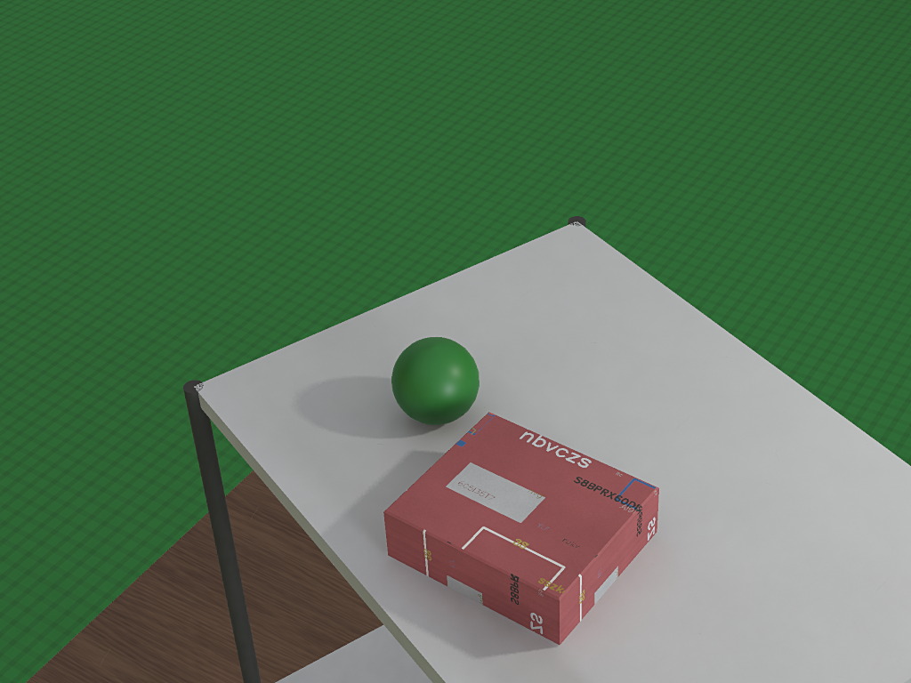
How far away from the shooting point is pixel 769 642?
59.2 centimetres

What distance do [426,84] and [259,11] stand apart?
0.576m

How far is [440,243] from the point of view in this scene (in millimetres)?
2949

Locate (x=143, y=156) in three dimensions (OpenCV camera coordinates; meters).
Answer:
(-0.661, -0.391, 3.249)

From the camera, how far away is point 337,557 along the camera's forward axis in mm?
639

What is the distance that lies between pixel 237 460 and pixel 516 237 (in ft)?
2.523

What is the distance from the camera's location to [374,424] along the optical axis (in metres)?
0.701

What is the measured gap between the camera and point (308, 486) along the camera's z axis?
67.1 centimetres

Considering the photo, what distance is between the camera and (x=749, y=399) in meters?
0.703

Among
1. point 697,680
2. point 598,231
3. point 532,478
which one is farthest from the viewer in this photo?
point 598,231

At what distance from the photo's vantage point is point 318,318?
278.0 centimetres

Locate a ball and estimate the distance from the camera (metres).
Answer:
[435, 381], 0.673 metres

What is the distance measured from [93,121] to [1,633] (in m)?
1.473

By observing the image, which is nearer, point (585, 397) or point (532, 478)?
point (532, 478)

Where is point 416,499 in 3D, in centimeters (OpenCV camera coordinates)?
(-1.6, 6.4, 62.3)

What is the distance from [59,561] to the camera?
2.334 m

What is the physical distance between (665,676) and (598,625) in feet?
0.115

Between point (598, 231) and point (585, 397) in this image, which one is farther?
point (598, 231)
